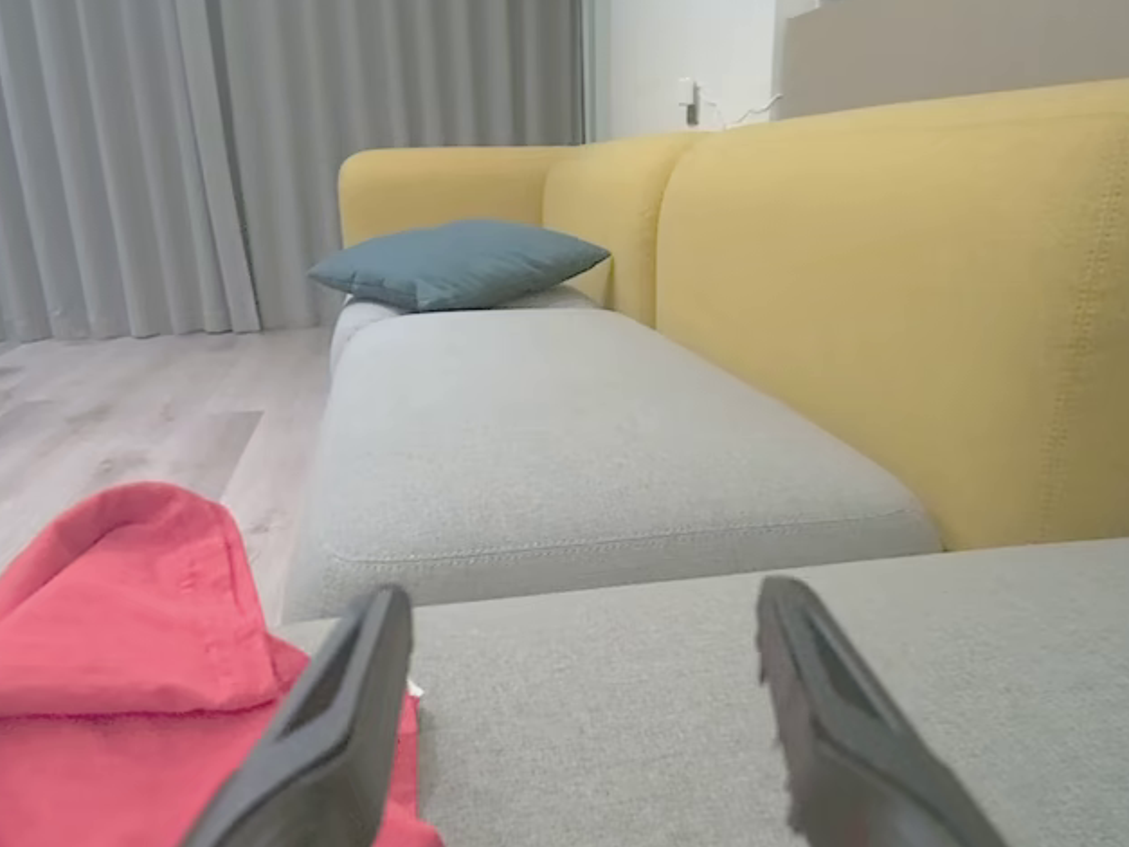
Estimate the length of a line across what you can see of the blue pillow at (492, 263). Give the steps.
Physical span ≈ 64.8 cm
Opposite edges: (310, 273), (608, 257)
Span in pixels = √((608 - 310)² + (273 - 257)²) = 298 px
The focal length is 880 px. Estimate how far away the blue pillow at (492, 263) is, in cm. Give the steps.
Depth = focal length × physical span / span in pixels = 880 × 64.8 / 298 = 191.4 cm
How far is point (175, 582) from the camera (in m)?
0.311
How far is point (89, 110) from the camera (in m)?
3.253
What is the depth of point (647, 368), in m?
1.152
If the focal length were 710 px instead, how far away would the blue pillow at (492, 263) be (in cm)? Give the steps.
Depth = focal length × physical span / span in pixels = 710 × 64.8 / 298 = 154.4 cm
